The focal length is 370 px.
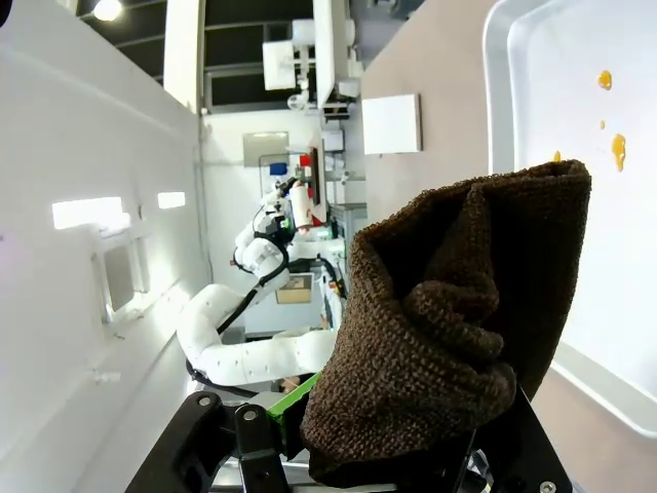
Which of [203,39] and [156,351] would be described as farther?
[203,39]

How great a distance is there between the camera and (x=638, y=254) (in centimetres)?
21.3

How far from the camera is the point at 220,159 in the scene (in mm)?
5962

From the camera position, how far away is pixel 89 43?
2.112m

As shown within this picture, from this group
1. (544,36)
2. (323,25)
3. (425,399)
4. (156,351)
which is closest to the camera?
(425,399)

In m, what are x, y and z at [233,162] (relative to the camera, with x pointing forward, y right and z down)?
(6.016, -1.579, -1.547)

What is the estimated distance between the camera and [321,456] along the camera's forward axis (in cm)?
9.5

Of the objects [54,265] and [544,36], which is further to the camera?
[54,265]

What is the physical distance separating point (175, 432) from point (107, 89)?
3.341m

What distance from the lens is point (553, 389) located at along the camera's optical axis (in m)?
0.319

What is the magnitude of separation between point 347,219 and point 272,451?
2.332 m

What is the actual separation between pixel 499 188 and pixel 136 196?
3712 mm

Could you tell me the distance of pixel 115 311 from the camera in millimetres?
2678

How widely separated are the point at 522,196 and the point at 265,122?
21.067 feet

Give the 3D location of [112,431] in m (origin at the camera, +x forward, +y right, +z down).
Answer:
(2.282, -1.624, 1.327)

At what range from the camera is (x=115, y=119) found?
2.751 m

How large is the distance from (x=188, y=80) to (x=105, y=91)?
300.8 centimetres

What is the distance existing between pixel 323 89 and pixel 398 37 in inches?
51.93

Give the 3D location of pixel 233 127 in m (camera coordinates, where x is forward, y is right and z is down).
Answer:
(5.921, -1.585, -2.138)

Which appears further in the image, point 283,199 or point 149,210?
point 149,210

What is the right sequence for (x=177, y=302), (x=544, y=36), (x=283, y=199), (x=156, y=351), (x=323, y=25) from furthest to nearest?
(x=177, y=302)
(x=156, y=351)
(x=323, y=25)
(x=283, y=199)
(x=544, y=36)

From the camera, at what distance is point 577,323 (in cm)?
28.7

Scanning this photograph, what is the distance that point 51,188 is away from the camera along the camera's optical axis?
73.25 inches
